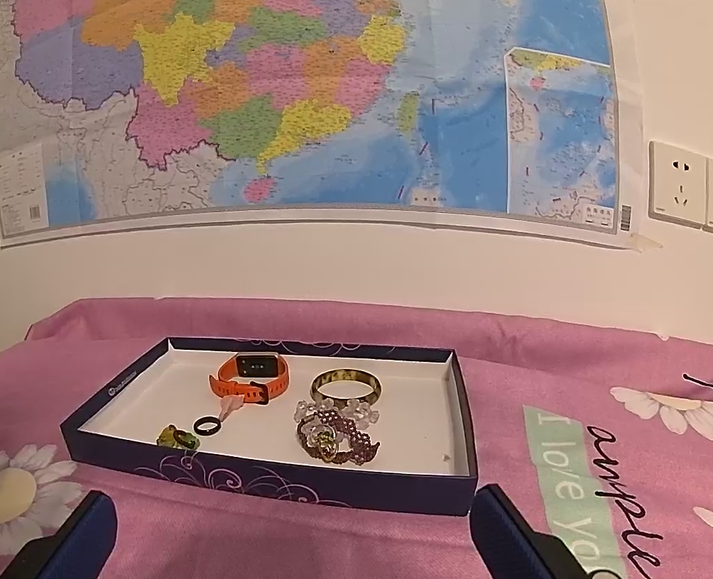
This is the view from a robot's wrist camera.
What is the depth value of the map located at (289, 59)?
Estimated at 17.6 inches.

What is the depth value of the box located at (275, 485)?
Estimated at 9.7 inches.

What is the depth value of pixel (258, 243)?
Estimated at 20.2 inches.

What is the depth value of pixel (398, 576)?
Estimated at 7.6 inches.

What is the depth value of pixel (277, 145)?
Estimated at 18.8 inches.

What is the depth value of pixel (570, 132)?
Estimated at 16.6 inches.

